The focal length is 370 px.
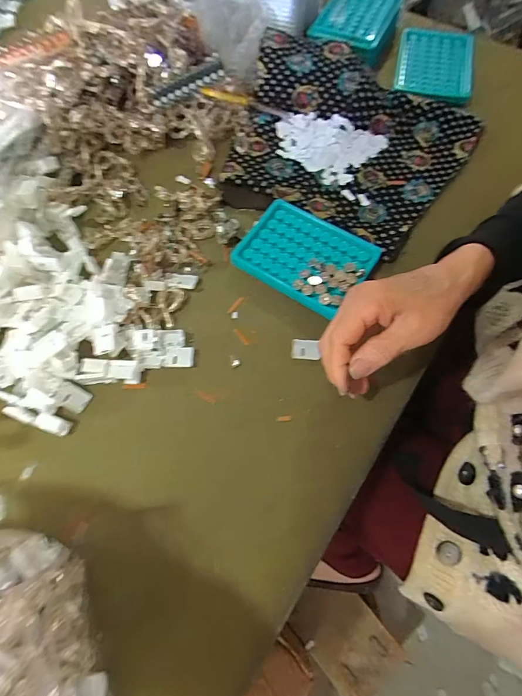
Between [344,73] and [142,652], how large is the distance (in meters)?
0.63

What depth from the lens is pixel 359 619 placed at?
679mm

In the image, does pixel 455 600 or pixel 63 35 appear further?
pixel 63 35

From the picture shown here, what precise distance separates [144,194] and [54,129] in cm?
12.5

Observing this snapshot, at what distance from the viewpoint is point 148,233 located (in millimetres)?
422

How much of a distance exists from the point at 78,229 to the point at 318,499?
39.5 centimetres

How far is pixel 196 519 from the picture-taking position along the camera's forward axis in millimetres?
315

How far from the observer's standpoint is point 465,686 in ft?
2.70

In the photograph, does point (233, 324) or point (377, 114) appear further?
point (377, 114)

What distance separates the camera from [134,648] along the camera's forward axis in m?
0.28

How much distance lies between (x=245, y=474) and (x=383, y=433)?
5.18 inches

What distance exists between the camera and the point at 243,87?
1.568 ft

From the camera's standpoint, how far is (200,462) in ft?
1.09

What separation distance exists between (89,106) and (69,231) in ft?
0.53

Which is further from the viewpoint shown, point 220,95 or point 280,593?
point 220,95

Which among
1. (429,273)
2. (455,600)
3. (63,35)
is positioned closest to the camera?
(429,273)

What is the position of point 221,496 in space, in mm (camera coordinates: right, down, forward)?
(-34, 128, 320)

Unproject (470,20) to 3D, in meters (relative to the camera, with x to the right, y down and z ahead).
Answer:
(0.702, -1.095, 1.250)

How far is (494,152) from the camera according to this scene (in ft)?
1.49

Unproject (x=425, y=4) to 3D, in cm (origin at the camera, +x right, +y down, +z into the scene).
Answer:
(58.7, -122.4, 133.2)

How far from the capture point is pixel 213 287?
40.4 centimetres

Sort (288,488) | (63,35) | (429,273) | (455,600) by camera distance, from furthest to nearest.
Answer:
(63,35) > (455,600) > (288,488) > (429,273)

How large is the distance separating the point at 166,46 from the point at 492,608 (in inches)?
27.37
